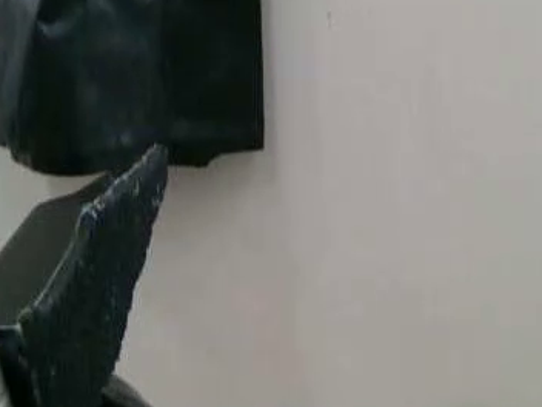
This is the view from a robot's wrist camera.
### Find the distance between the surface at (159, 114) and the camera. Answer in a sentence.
It's about 48.6cm away.

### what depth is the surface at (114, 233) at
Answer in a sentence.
I'd say 9.9cm.

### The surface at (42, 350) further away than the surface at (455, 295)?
no

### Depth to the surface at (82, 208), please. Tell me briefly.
Maybe 9.5cm.

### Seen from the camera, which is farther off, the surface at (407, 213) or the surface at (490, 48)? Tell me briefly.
Farther: the surface at (407, 213)

